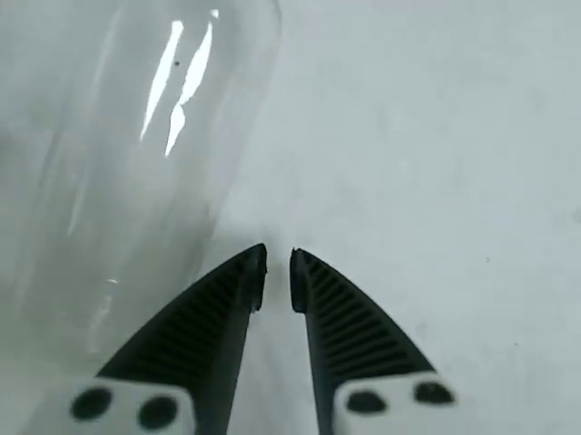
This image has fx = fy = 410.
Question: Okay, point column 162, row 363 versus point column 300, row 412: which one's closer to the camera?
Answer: Point column 162, row 363, by the look of it.

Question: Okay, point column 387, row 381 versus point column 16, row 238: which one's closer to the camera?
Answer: The closer one is point column 387, row 381.

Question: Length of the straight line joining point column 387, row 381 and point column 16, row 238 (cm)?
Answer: Approximately 12.1 centimeters.

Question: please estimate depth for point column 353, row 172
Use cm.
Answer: It's 14.8 centimeters away.

